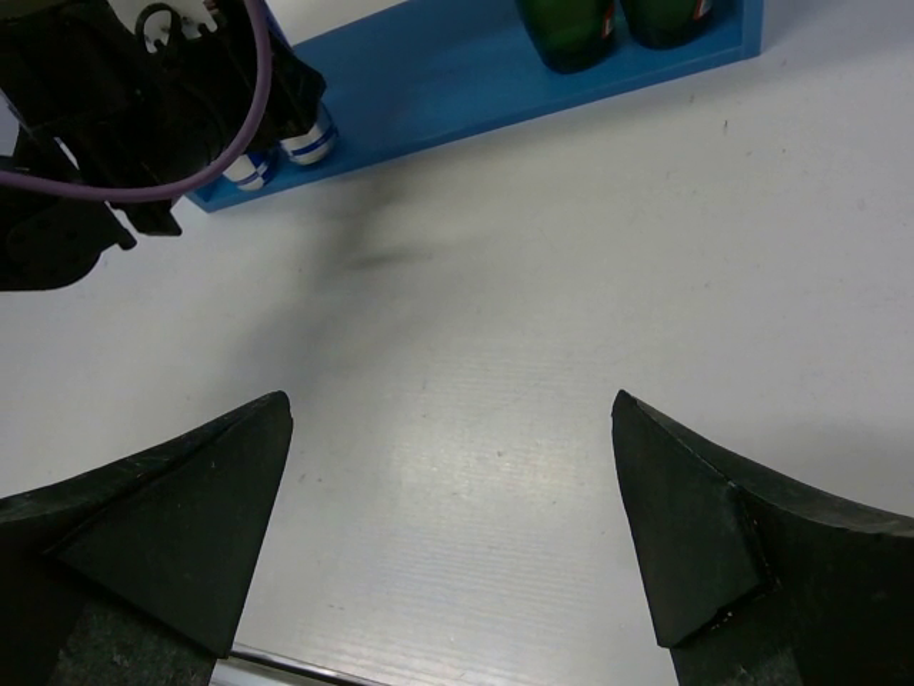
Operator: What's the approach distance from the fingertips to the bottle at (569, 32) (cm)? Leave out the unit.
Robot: 35.2
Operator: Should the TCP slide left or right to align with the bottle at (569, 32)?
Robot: right
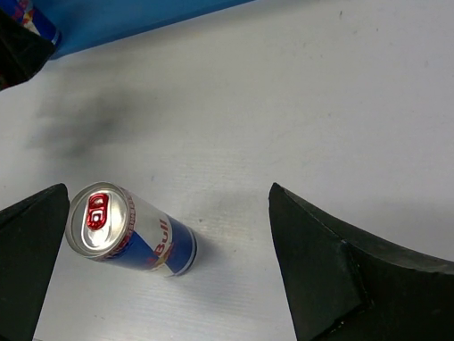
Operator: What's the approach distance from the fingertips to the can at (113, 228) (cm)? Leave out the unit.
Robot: 2.4
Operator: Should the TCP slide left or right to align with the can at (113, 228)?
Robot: left
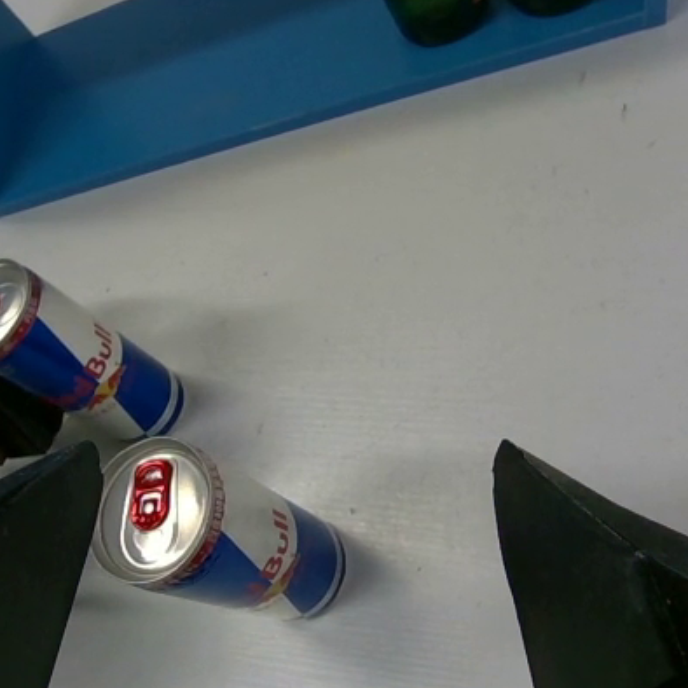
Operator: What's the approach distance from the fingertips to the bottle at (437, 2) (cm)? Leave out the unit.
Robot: 35.5
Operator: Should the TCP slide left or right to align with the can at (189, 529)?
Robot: left
